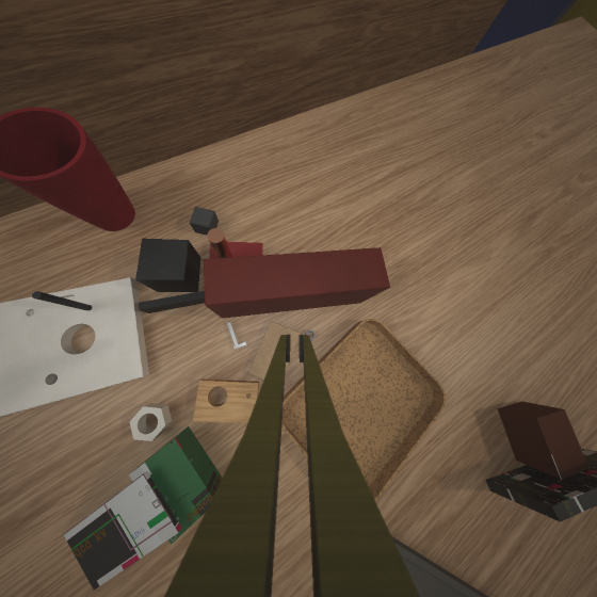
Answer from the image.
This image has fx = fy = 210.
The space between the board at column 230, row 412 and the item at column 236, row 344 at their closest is 4cm.
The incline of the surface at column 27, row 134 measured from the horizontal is 85°.
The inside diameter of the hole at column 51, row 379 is 1cm.
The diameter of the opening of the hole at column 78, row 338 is 3cm.
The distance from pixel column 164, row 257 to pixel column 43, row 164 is 16cm.
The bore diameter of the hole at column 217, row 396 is 2cm.
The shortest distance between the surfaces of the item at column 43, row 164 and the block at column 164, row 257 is 6cm.
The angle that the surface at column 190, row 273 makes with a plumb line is 1°.
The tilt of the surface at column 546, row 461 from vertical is 0°.
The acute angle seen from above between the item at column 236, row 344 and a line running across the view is 68°.
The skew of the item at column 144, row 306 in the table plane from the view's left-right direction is 13°.
